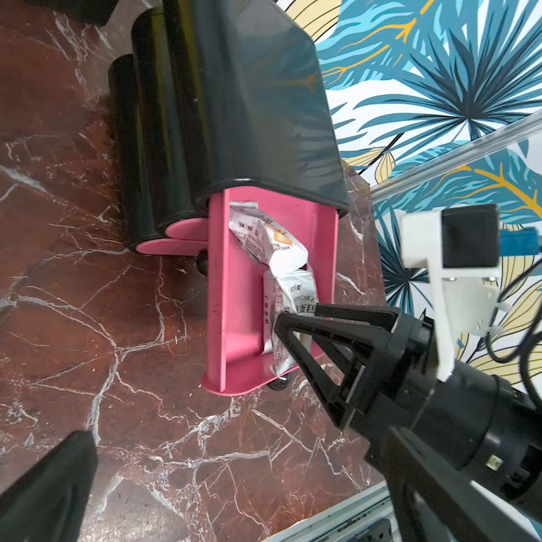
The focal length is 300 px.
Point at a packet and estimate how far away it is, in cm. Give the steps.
Pixel: (267, 241)
Opposite edges: (249, 254), (277, 222)
Size in the image = √((277 - 249)² + (254 - 222)²) = 43 px
Actual size ≈ 3.5 cm
Distance from the camera = focal length · actual size / size in the image = 300 · 3.5 / 43 = 24.4 cm
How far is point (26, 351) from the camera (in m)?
0.25
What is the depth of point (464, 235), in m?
0.16
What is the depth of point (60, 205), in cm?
29.7
